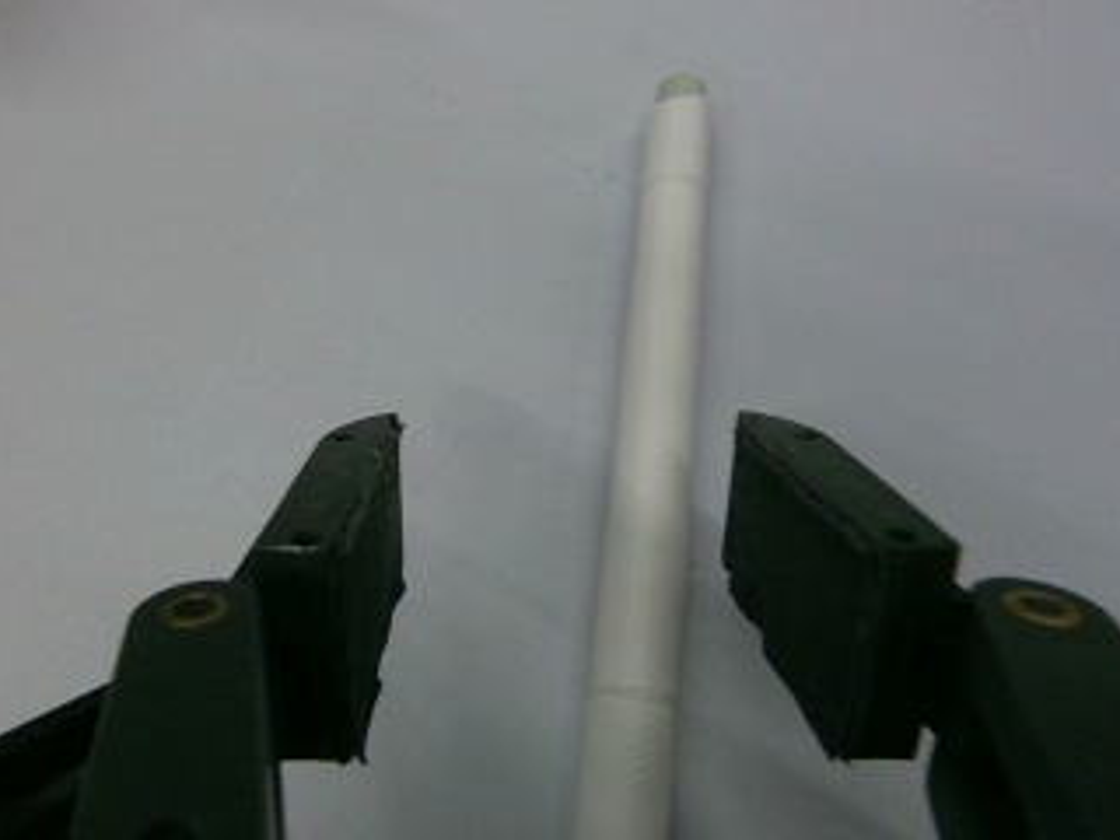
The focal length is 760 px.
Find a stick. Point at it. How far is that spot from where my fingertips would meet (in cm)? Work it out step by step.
Where the fingertips would meet: at (559, 463), depth ≈ 11.2 cm
Stick: at (656, 456), depth ≈ 12.3 cm
Forward = object depth - fingertip depth = 12.3 - 11.2 = 1.1 cm
Right of the fingertips ≈ 1.6 cm
Down from the fingertips ≈ 0.0 cm
Distance = √(forward² + right² + down²) = √(1.1² + 1.6² + 0.0²) = 1.9 cm
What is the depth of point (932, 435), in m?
0.128
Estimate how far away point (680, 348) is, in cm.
13.0
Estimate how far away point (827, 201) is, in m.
0.149
